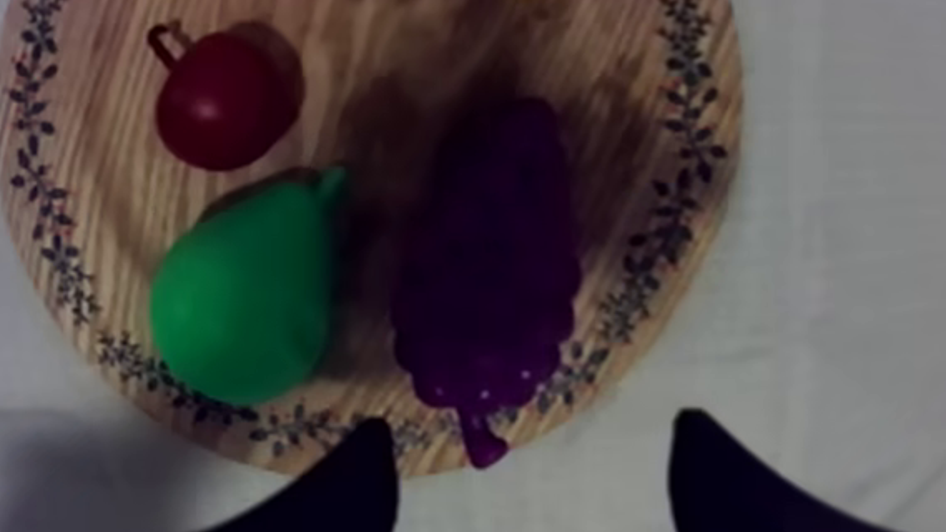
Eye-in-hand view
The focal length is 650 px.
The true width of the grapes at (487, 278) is 2.3 inches.
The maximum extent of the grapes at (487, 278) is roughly 4.4 inches.
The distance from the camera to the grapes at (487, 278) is 8.1 inches.
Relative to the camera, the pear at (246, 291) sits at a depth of 7.1 inches.
